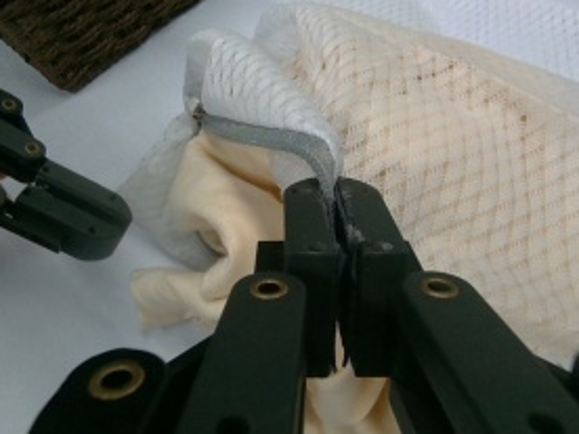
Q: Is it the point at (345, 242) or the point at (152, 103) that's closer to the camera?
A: The point at (345, 242)
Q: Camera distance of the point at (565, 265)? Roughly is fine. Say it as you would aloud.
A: Sixteen centimetres
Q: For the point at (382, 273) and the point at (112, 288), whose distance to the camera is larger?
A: The point at (112, 288)
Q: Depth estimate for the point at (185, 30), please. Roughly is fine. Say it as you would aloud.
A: Thirty-four centimetres
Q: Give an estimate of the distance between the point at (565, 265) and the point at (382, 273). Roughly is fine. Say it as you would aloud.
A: Twelve centimetres
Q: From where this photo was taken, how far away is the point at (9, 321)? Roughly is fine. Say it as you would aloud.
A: Twenty-five centimetres
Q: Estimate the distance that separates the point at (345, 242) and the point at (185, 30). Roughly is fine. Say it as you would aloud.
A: Thirty centimetres
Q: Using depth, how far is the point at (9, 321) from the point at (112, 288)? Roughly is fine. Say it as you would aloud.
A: Six centimetres
